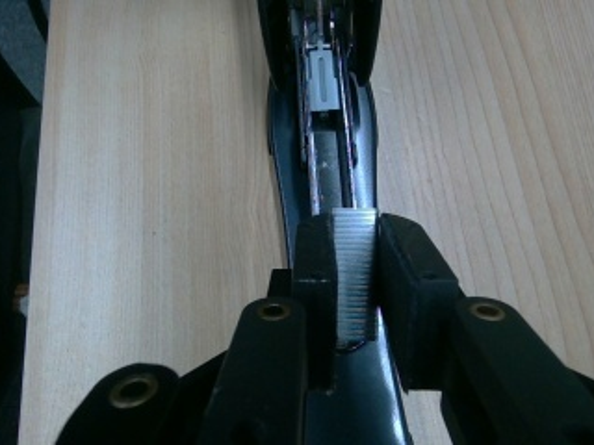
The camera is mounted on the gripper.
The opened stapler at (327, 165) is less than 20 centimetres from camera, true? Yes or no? yes
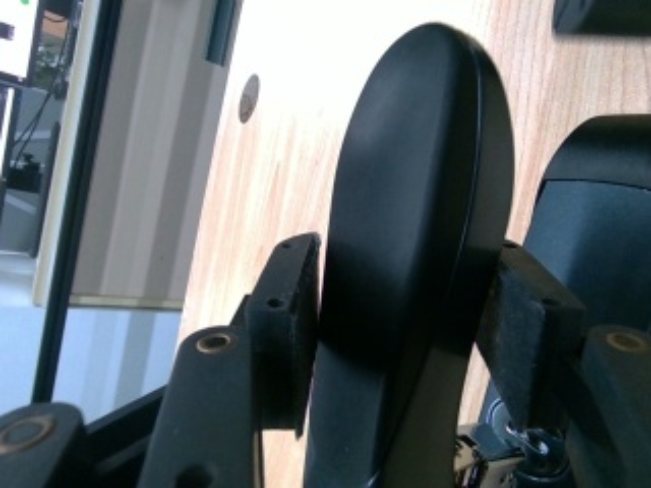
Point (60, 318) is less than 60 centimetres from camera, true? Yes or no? no
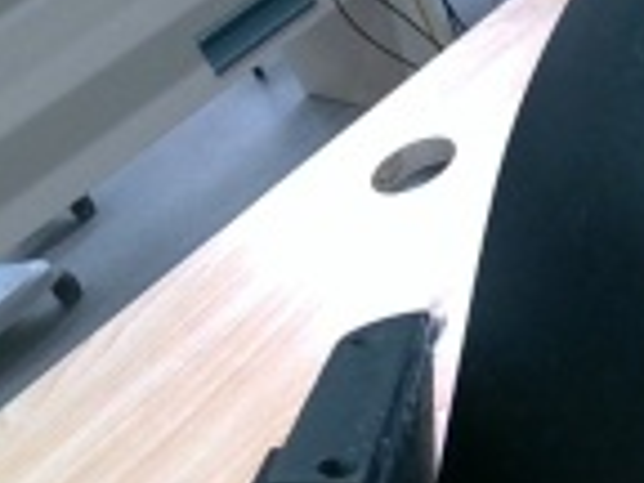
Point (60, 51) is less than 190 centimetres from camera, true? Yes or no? yes
